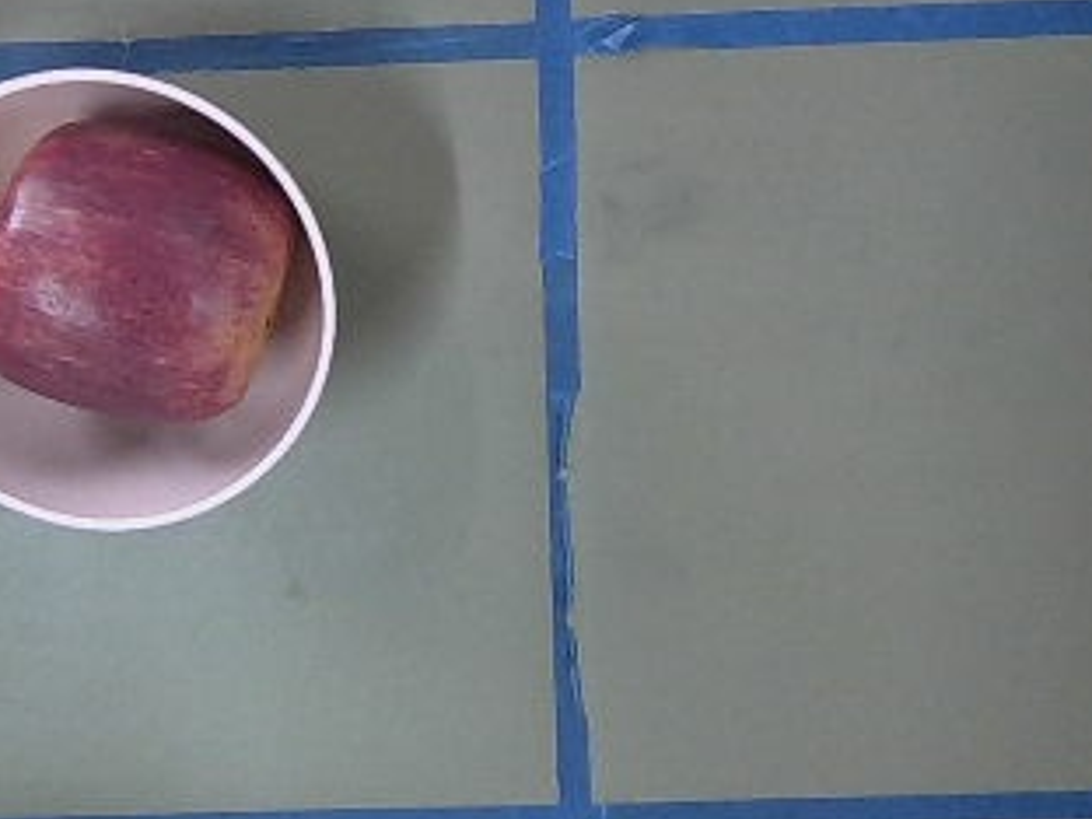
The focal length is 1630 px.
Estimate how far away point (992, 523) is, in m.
0.471
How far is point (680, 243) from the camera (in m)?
0.456
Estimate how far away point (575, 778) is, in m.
0.492
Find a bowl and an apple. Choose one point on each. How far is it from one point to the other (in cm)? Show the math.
Bowl: at (64, 463), depth: about 43.2 cm
Apple: at (145, 236), depth: about 39.8 cm
Gap in the image plane: about 6.6 cm
Depth gap = 43.2 - 39.8 = 3.4 cm
Distance = sqrt(gap in the image plane^2 + depth gap^2) = sqrt(6.6^2 + 3.4^2) = 7.4 cm
